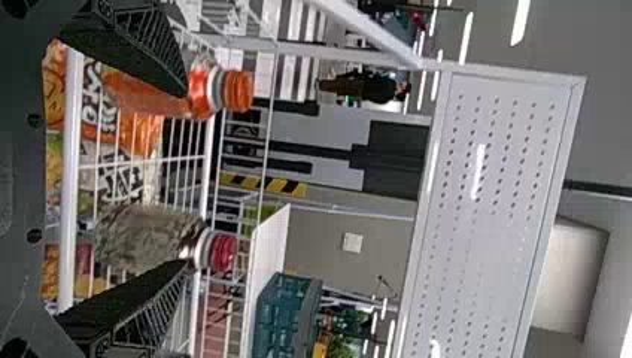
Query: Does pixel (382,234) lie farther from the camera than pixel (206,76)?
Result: yes
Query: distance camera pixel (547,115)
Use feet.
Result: 1.5
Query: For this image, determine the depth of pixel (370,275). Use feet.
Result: 7.2
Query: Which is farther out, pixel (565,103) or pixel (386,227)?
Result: pixel (386,227)
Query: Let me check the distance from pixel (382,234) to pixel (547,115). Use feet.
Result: 5.8
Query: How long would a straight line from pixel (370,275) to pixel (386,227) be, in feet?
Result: 1.2
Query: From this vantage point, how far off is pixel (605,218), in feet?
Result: 6.6
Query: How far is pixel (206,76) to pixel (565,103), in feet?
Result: 1.5
